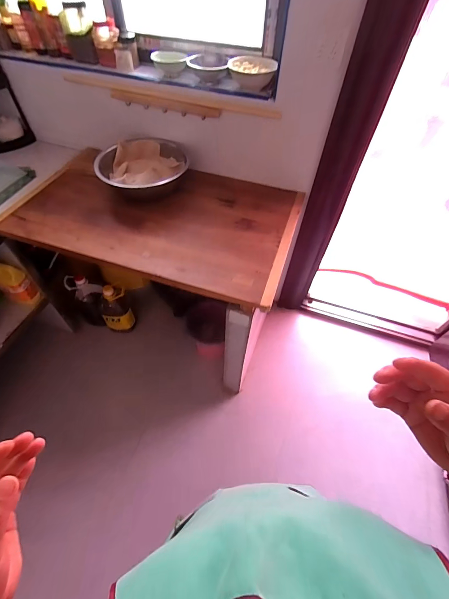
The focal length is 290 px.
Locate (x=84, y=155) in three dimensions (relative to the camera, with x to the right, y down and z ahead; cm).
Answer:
(-65.0, -67.1, 134.5)

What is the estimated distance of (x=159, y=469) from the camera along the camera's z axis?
4.635ft

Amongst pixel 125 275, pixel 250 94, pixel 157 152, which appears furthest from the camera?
pixel 125 275

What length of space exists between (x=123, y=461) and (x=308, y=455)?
90.5cm

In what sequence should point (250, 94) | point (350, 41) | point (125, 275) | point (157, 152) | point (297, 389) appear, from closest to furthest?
point (350, 41), point (250, 94), point (157, 152), point (297, 389), point (125, 275)

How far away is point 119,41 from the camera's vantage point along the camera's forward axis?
3.401 feet

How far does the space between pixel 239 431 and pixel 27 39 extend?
1855 mm

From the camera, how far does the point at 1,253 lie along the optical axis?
1061 millimetres

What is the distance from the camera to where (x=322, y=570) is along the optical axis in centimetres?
18.8

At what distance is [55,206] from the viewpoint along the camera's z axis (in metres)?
1.114

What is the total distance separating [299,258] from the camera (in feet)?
4.521

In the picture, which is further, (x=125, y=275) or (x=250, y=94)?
(x=125, y=275)

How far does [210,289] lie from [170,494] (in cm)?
110.1

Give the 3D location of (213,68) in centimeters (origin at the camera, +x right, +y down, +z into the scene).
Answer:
(-3.6, -77.9, 97.6)

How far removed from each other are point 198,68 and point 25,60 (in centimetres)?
81.7

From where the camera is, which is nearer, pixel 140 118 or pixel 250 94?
pixel 250 94

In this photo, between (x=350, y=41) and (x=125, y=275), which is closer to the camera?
(x=350, y=41)

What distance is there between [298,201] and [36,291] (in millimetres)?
1146

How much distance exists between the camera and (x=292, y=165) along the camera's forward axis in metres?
1.089

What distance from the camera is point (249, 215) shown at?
1.017m

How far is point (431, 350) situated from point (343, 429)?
646 millimetres

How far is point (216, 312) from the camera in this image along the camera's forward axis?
48.86 inches

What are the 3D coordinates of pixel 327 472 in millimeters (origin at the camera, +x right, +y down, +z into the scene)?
(436, 733, 1229)
